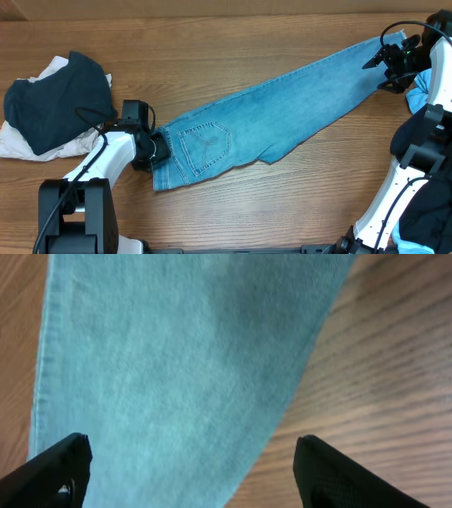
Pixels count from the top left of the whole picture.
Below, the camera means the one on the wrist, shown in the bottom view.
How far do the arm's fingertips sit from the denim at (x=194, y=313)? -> ~11.0cm.
